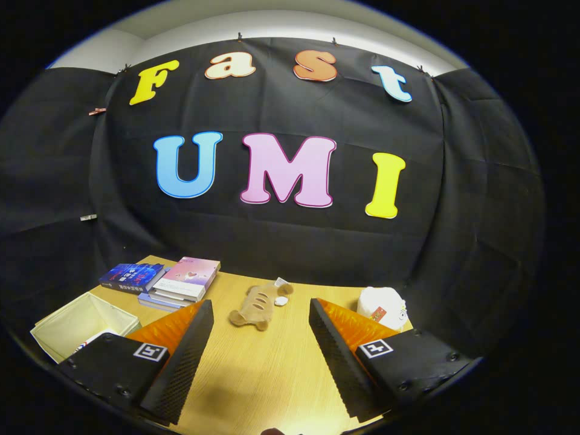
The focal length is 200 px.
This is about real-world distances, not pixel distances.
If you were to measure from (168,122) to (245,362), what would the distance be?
105.6 centimetres

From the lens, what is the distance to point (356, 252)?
811 mm

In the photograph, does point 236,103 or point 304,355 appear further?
point 236,103

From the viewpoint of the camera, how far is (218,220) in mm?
785

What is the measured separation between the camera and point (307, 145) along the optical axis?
28.00 inches

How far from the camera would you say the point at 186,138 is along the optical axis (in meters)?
0.702

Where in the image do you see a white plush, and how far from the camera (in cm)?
(383, 305), 43.8 cm

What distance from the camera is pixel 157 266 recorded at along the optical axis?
0.596m

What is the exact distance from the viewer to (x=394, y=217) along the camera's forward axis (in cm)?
77.6

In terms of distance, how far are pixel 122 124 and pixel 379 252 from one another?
150.6 cm

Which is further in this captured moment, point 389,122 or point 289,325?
point 389,122

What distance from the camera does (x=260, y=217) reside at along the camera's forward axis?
0.779 meters

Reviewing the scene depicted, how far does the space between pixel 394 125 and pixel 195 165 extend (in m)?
0.875

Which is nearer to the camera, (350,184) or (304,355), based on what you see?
(304,355)

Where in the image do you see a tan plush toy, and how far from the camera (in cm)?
(257,305), 49.2 cm

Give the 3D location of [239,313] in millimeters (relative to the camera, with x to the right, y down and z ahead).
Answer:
(-125, 290, 450)

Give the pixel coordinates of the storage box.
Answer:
[79,323]

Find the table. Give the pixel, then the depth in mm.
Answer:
(257, 369), 312 mm

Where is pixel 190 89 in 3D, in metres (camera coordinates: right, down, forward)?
(-0.421, -0.686, 0.639)

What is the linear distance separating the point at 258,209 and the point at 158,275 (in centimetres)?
47.7

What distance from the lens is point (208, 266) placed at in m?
0.626
